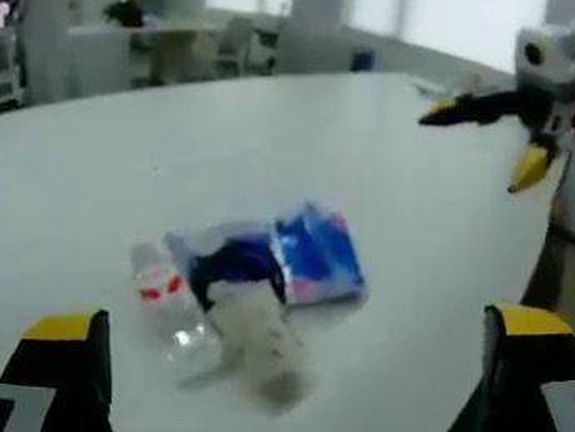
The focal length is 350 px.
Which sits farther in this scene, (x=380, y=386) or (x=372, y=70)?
(x=372, y=70)

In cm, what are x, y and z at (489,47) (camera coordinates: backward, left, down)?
(-199.1, -143.4, -113.1)

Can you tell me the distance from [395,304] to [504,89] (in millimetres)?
285

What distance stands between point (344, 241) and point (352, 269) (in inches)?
1.89

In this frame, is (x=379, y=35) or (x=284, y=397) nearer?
(x=284, y=397)

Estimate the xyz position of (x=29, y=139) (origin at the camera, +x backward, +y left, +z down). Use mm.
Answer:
(-663, 615, -156)

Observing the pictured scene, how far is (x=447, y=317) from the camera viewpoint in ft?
1.348

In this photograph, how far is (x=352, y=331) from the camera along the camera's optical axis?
386 millimetres

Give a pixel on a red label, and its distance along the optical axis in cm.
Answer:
(155, 294), 32.6 cm

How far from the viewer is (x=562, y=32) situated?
228 millimetres

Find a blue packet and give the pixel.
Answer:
(317,254)

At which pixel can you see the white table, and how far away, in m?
(104, 167), 0.611 m

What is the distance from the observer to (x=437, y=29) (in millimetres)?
2207

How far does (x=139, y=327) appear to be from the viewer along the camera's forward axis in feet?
1.139

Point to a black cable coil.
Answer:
(229, 259)

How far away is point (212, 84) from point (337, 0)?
220.0cm

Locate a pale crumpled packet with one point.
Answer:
[254,336]

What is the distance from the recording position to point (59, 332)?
0.083m

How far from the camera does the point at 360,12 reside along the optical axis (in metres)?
2.596

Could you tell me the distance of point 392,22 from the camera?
8.004 feet

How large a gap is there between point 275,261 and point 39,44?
102.17 inches

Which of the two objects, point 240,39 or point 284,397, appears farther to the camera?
point 240,39
